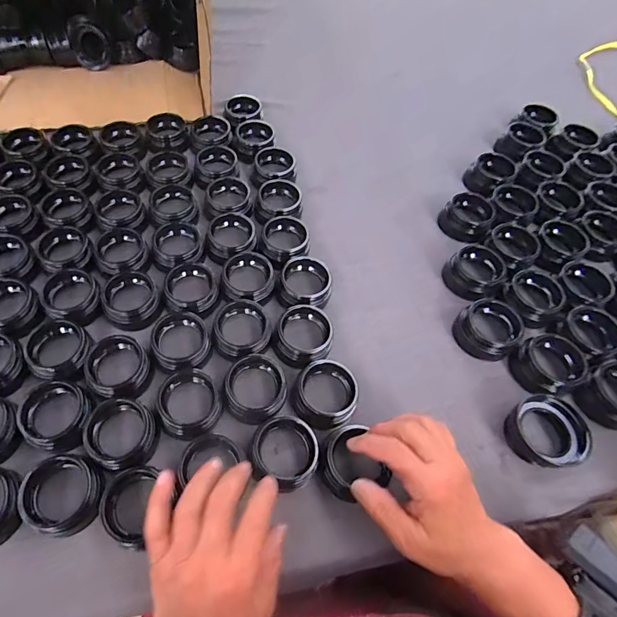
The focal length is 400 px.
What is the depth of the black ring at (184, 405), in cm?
39.5
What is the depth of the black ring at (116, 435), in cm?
37.7
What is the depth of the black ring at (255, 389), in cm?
41.4
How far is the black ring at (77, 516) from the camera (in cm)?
35.3
